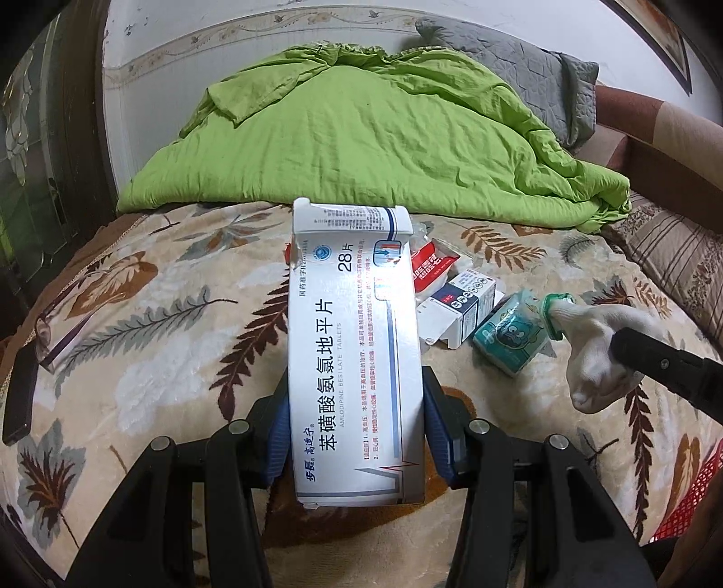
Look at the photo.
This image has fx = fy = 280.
**Of the point at x=443, y=367 and the point at x=350, y=288, which is a longer way from the camera?**
the point at x=443, y=367

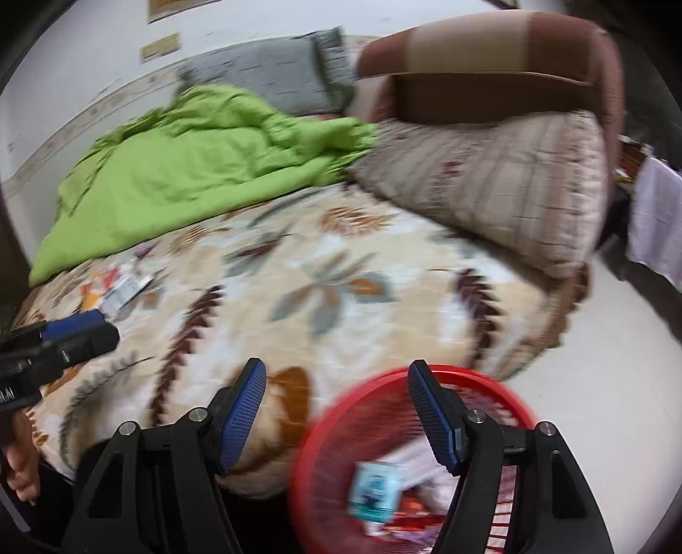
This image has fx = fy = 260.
**Of the point at x=254, y=252 and the point at x=163, y=395, which is a longer way from the camera?**
the point at x=254, y=252

